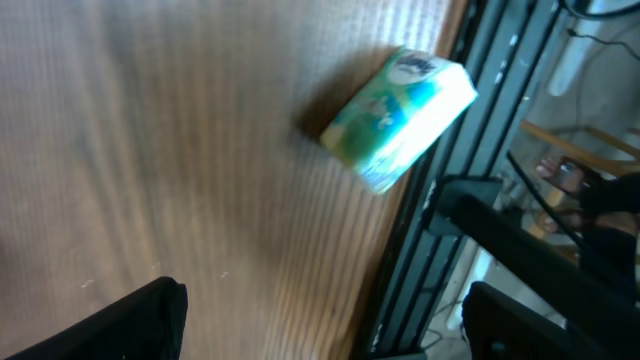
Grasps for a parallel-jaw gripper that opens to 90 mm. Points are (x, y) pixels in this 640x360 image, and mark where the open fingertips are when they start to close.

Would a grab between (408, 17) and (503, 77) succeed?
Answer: No

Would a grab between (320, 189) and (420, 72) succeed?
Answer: No

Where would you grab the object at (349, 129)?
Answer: [[338, 172], [440, 51]]

